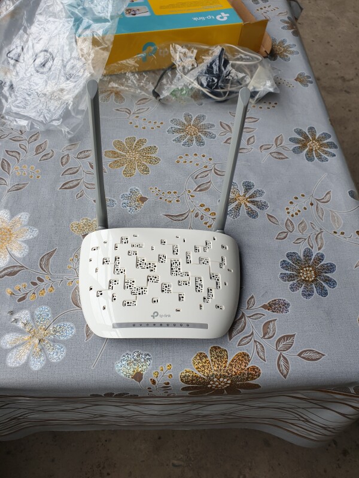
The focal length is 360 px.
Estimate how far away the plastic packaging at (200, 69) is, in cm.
65.2
